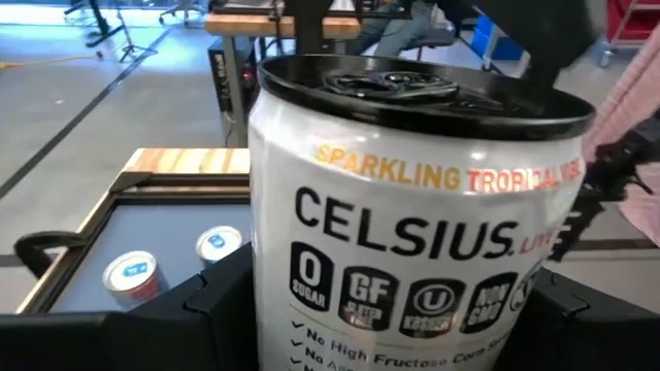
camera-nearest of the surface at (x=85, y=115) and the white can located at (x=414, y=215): The white can located at (x=414, y=215)
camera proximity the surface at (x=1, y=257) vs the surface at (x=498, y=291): The surface at (x=498, y=291)
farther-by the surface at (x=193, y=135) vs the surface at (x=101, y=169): 32.8 cm
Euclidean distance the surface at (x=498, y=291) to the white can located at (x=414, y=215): 2.2 cm
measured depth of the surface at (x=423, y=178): 4.6 cm
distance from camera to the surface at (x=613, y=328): 5.0 cm
